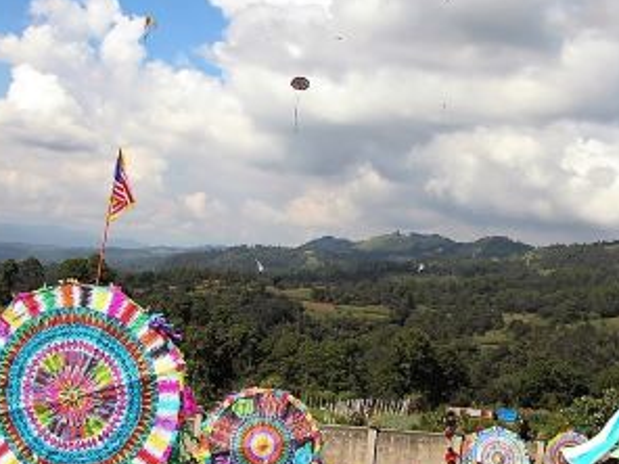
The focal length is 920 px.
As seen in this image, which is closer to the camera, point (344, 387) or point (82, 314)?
point (82, 314)

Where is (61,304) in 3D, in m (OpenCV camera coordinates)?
(-3.70, 1.07, 14.19)

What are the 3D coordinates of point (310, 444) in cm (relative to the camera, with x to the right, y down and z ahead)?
(6, 557, 2461)

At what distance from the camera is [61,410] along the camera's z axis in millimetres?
14110

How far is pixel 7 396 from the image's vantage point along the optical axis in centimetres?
1415

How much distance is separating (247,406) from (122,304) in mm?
11200

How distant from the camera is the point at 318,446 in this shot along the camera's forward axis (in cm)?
2457

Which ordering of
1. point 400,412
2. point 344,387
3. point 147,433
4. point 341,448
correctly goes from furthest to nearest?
1. point 344,387
2. point 400,412
3. point 341,448
4. point 147,433

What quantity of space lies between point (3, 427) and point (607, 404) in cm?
3323

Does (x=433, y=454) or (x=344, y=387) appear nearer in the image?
(x=433, y=454)

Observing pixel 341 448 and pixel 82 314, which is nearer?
pixel 82 314

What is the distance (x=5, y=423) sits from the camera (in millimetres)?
14153

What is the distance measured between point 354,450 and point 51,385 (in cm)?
2132

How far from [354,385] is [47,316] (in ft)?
220

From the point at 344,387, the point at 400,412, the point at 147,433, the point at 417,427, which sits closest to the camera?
the point at 147,433

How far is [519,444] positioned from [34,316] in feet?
64.2

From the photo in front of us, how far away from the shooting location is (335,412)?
46.0 meters

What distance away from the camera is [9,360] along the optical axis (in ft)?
46.6

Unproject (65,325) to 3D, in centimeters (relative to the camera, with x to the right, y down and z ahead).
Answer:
(-364, 138, 1419)

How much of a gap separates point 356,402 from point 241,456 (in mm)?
26675

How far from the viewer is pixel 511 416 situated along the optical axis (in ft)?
140

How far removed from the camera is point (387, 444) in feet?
111

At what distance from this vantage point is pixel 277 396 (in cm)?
2484
